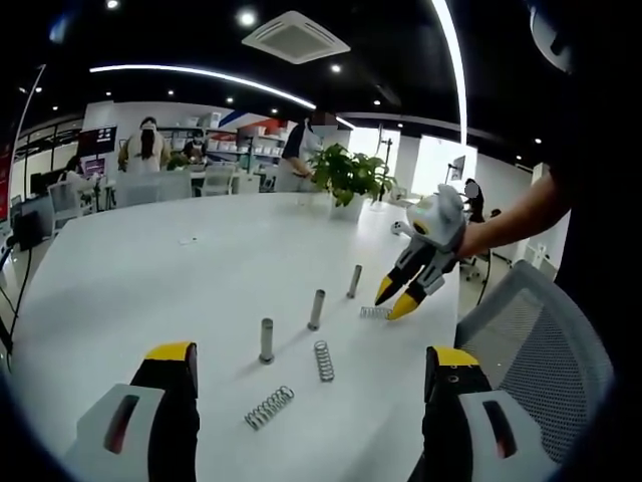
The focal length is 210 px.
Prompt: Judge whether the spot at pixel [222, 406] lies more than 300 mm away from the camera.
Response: no

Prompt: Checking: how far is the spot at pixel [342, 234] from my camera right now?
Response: 712 mm

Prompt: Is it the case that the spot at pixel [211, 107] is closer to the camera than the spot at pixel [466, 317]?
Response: no

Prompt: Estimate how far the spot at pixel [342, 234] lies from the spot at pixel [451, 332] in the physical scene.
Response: 490 mm

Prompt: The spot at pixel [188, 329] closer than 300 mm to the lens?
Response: yes

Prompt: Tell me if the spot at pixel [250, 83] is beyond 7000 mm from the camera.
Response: no

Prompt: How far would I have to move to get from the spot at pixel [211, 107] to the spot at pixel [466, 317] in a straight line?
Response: 5836 mm

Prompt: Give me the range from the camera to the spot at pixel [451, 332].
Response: 281 mm

